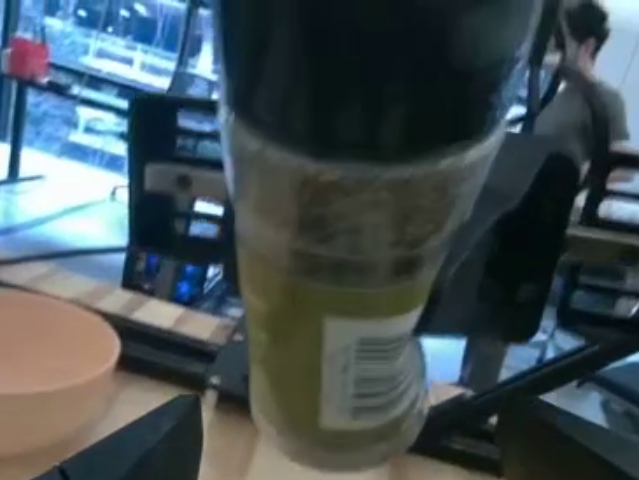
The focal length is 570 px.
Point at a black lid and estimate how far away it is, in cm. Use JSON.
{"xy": [368, 79], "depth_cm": 7.0}
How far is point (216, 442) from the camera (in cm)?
45.0
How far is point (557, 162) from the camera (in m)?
0.148
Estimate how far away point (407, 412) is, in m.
0.118
